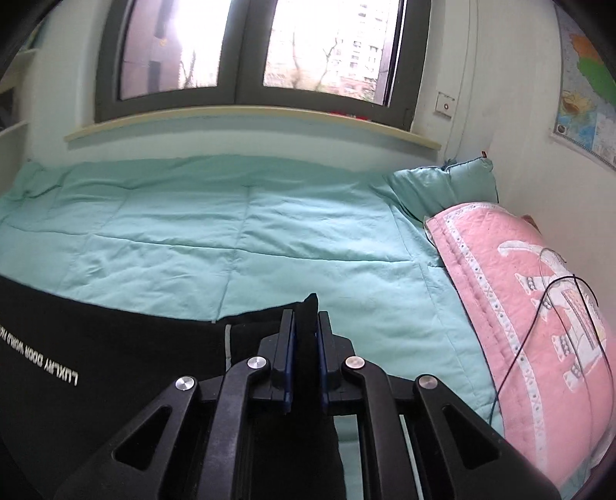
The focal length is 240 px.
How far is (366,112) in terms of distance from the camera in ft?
2.113

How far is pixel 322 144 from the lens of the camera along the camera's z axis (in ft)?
1.999

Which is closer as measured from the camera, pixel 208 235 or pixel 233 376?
pixel 233 376

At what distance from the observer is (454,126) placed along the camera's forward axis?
0.547 m

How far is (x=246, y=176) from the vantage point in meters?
0.582

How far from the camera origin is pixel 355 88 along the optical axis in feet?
2.033

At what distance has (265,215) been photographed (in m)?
0.516

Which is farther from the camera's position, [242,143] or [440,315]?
[242,143]

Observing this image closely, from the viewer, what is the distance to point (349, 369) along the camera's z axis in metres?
0.072

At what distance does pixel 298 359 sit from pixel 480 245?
45.3 centimetres

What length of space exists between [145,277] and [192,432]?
0.387m

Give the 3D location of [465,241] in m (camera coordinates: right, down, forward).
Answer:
(0.325, -0.033, 0.406)

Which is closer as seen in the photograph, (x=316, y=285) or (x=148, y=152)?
(x=316, y=285)

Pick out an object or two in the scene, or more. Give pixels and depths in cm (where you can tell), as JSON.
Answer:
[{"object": "pink quilted pillow", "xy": [497, 288], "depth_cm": 30.9}, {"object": "mint green quilt", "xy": [239, 231], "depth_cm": 47.4}, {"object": "garment", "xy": [96, 346]}, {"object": "green pillow", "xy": [443, 185], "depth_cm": 49.3}]

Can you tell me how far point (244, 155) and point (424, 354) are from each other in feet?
2.073

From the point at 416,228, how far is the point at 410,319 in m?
0.264

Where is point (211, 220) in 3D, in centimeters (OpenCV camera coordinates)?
(-20.8, -8.2, 48.9)

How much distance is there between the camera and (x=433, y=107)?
0.540 meters
